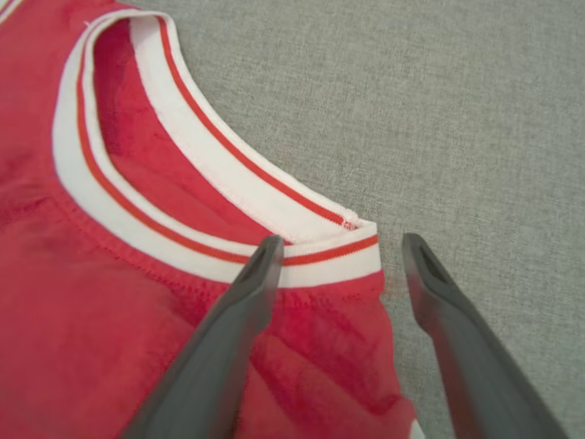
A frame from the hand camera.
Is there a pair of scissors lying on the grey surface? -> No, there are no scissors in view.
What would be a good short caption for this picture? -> Gripper over a red garment with striped trim
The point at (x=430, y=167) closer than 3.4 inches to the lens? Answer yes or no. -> no
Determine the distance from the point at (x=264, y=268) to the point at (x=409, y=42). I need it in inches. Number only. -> 5.4
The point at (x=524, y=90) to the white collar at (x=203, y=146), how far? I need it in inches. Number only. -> 6.2
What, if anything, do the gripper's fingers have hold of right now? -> Nothing clearly; the fingers are open around the fabric's edge
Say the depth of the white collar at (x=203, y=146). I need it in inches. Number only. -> 5.4
